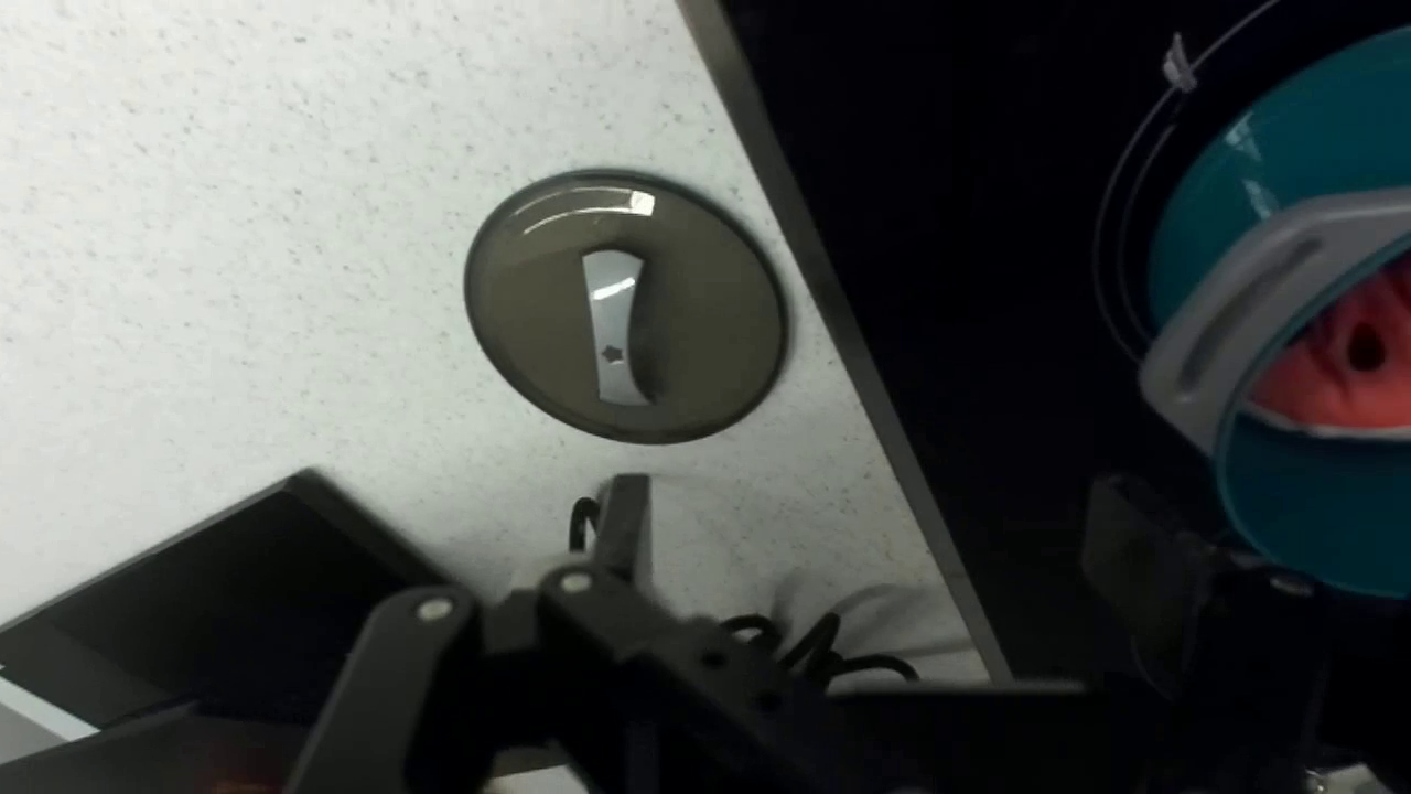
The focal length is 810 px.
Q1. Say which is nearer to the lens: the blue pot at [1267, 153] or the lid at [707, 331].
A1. The blue pot, I think.

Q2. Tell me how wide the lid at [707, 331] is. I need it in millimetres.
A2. 111 millimetres, roughly.

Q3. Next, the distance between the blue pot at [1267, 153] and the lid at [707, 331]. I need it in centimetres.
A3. The distance is about 15.8 centimetres.

